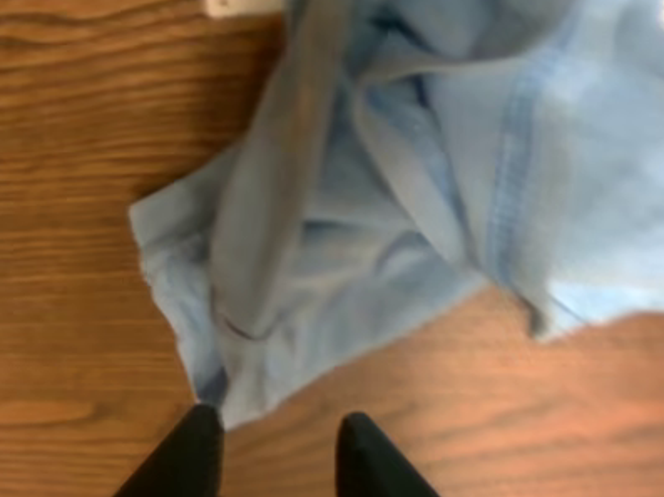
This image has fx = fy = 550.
1. Would the blue cloth seen at 532,131 be on the left or right hand side of a person facing the camera head-on?
Left.
2. Hit the blue cloth seen at 532,131 from its left side, as seen in the image: would it move toward the picture's middle?
No.
